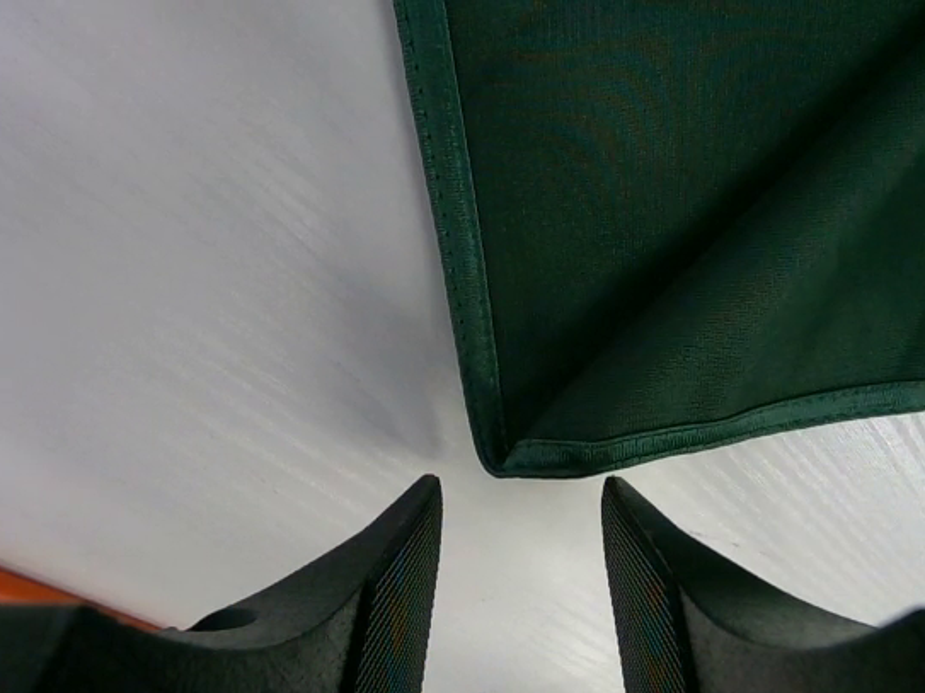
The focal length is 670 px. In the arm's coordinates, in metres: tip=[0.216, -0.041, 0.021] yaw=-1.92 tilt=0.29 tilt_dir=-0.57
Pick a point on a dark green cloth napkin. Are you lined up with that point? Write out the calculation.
Dark green cloth napkin: at (731, 220)
Spot straight below the gripper: (518, 480)
Offset right in the picture ≈ 0.041 m
Offset up in the picture ≈ 0.057 m
Picture right, in the arm's axes = (cos(yaw), sin(yaw)) = (cos(-1.92), sin(-1.92)) = (-0.342, -0.940)
Picture up, in the arm's axes = (-sin(yaw), cos(yaw)) = (0.940, -0.342)
Move = offset right × picture right + offset up × picture up = 0.041 × (-0.342, -0.940) + 0.057 × (0.940, -0.342) = (0.040, -0.058) m
Goal = tip + move = (0.216, -0.041) + (0.040, -0.058) = (0.256, -0.099) m
Length of the move = √(0.040² + (-0.058)²) = 0.070 m
Lined up (within 0.02 m)? 0.070 ≥ 0.02, so no
